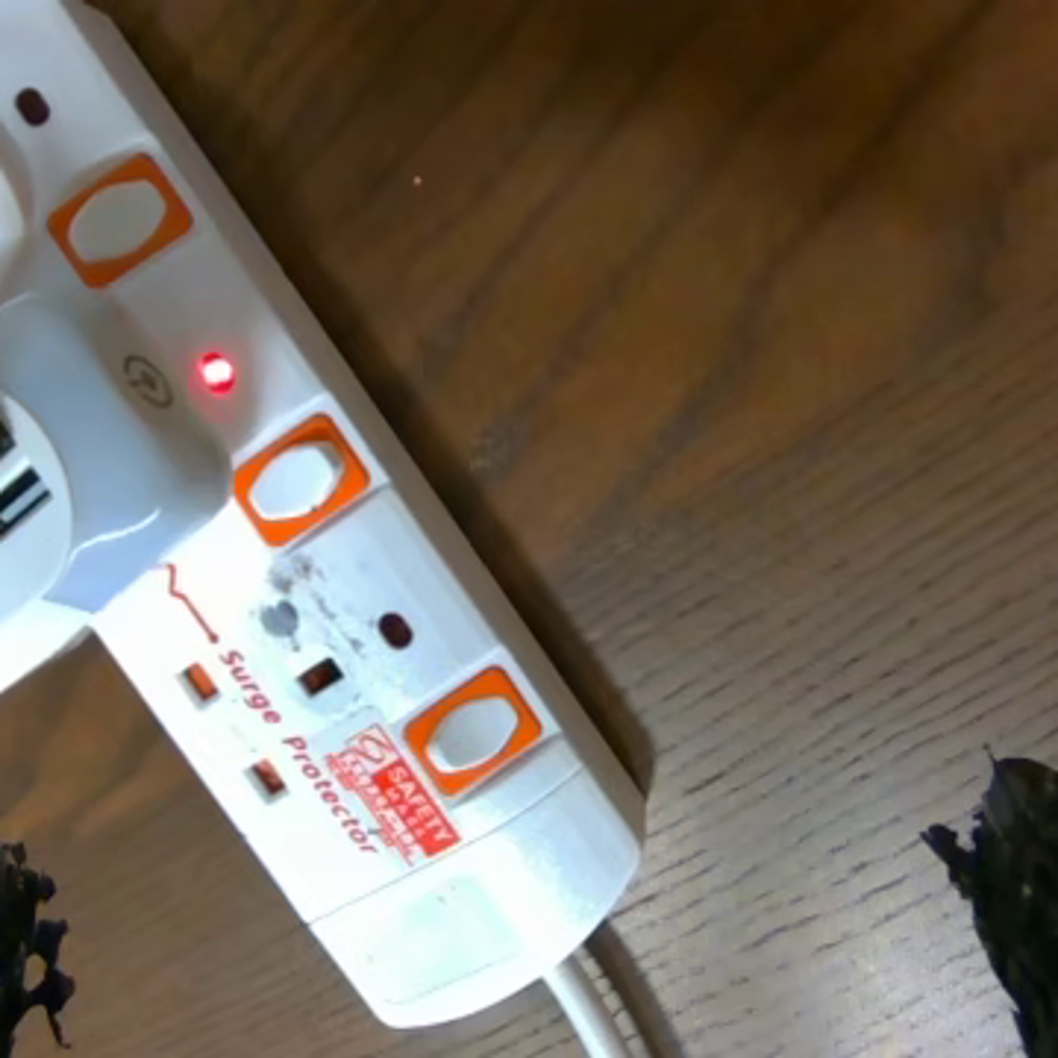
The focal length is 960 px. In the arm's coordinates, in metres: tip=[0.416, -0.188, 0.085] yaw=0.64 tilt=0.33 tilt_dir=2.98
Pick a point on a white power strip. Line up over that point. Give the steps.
White power strip: at (207, 515)
Where the gripper would land: (575, 618)
Offset right in the image ≈ -0.054 m
Offset up in the image ≈ 0.025 m
Image right, in the arm's axes = (cos(yaw), sin(yaw)) = (cos(0.64), sin(0.64)) = (0.802, 0.597)
Image up, in the arm's axes = (-sin(yaw), cos(yaw)) = (-0.597, 0.802)
Move = offset right × image right + offset up × image up = -0.054 × (0.802, 0.597) + 0.025 × (-0.597, 0.802) = (-0.058, -0.012) m
Target = tip + move = (0.416, -0.188) + (-0.058, -0.012) = (0.358, -0.200) m
Distance to move = √((-0.058)² + (-0.012)²) = 0.059 m
Lined up already (within 0.02 m)? 0.059 ≥ 0.02, so no
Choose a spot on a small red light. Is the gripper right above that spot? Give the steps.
Small red light: at (218, 371)
Where the gripper would land: (575, 618)
Offset right in the image ≈ -0.060 m
Offset up in the image ≈ 0.047 m
Image right, in the arm's axes = (cos(yaw), sin(yaw)) = (cos(0.64), sin(0.64)) = (0.802, 0.597)
Image up, in the arm's axes = (-sin(yaw), cos(yaw)) = (-0.597, 0.802)
Move = offset right × image right + offset up × image up = -0.060 × (0.802, 0.597) + 0.047 × (-0.597, 0.802) = (-0.076, 0.002) m
Target = tip + move = (0.416, -0.188) + (-0.076, 0.002) = (0.340, -0.186) m
Distance to move = √((-0.076)² + 0.002²) = 0.076 m
Lined up (within 0.02 m)? 0.076 ≥ 0.02, so no
